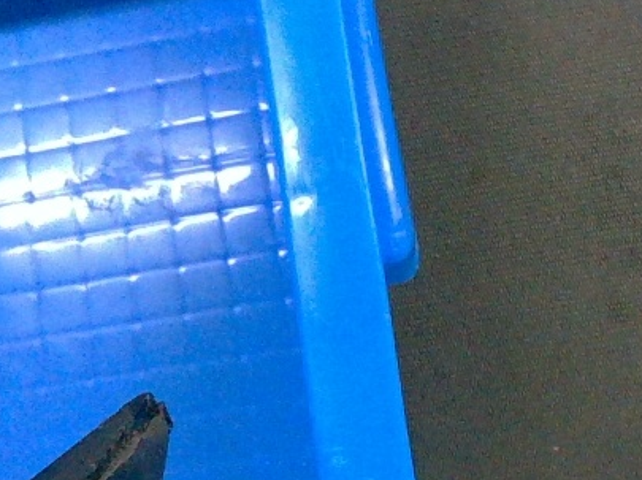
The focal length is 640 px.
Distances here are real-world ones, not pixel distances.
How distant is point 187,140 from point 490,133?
13.6cm

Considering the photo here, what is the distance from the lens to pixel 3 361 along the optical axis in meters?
0.281

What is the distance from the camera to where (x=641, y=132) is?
27.9 centimetres

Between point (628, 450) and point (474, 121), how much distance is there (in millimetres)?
158

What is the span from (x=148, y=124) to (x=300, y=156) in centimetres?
20.3

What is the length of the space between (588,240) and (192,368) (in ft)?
0.589

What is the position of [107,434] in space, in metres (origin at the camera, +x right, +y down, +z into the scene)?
(-0.030, 0.028, 0.090)

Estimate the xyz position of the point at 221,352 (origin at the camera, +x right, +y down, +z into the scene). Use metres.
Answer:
(-0.042, 0.048, 0.268)

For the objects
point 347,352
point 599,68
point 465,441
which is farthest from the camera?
point 599,68

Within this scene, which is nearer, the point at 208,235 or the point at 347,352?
the point at 347,352

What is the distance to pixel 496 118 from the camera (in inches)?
11.32

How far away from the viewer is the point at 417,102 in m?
0.293

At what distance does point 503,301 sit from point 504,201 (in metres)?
0.045

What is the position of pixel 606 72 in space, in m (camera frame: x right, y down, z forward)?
(0.132, -0.078, 0.287)

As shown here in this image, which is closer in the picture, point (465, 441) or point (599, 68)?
point (465, 441)

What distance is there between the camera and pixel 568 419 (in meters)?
0.256

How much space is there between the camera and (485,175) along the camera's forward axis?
0.926 ft

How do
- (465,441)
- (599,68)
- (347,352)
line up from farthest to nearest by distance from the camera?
(599,68) > (465,441) > (347,352)

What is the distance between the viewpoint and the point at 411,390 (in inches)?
10.43

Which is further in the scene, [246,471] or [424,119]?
[424,119]

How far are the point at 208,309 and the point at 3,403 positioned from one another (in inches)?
3.84

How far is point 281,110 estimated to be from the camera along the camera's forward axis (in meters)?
0.108

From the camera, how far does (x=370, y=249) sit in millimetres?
101
